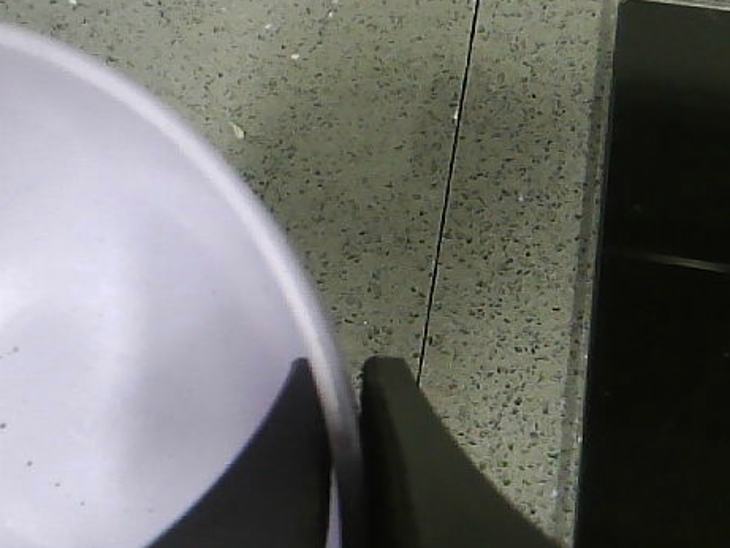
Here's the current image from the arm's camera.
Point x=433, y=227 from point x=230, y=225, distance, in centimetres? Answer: About 18.6 centimetres
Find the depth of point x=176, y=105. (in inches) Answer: About 13.2 inches
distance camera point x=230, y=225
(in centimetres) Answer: About 13.5 centimetres
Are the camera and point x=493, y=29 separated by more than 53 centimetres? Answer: No
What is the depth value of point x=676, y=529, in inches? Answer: About 10.8 inches
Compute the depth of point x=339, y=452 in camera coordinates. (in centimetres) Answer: About 9.7 centimetres
